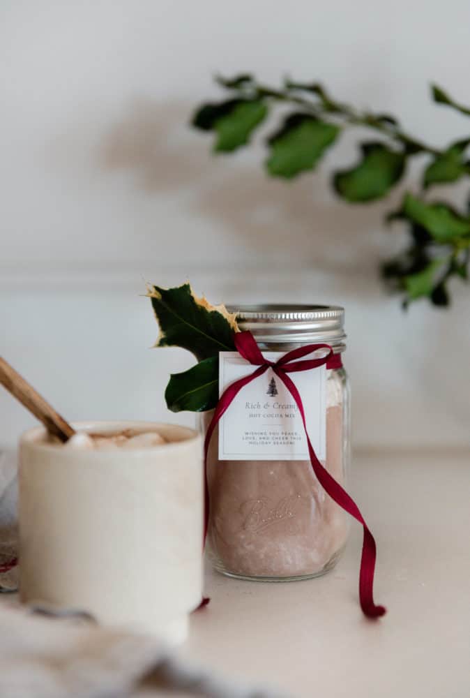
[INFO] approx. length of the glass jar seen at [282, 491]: 131 mm
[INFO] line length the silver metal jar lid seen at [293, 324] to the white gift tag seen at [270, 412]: 43 mm
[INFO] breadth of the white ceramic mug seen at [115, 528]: 85 mm
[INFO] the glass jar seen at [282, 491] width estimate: 66 mm
